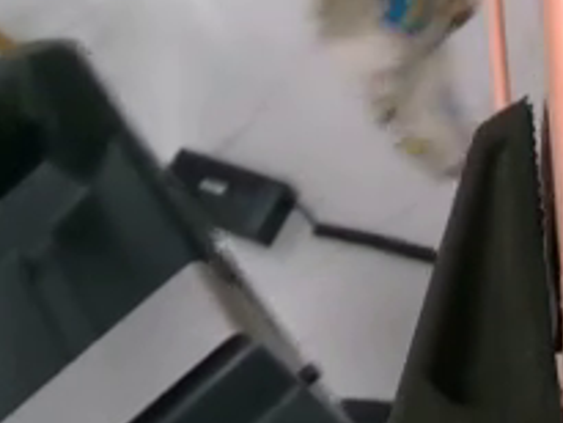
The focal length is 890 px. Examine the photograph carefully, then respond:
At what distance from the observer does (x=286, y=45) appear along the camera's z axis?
4.951 ft

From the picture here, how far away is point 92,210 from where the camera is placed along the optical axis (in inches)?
20.67

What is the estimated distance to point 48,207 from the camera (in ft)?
1.759

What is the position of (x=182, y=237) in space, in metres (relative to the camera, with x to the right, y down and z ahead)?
(-0.049, 0.013, 0.492)

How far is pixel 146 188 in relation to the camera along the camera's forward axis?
0.517m

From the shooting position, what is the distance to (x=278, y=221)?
1.335 metres

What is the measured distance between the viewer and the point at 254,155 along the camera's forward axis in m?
1.424

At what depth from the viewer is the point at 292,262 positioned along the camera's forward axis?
1.318 m

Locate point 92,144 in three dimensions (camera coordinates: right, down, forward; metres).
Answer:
(-0.105, -0.040, 0.544)

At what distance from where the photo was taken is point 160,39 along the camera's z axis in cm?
160.5

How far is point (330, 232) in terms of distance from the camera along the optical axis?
1311 mm

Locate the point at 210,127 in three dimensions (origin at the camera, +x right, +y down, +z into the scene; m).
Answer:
(-0.107, -0.136, 1.479)
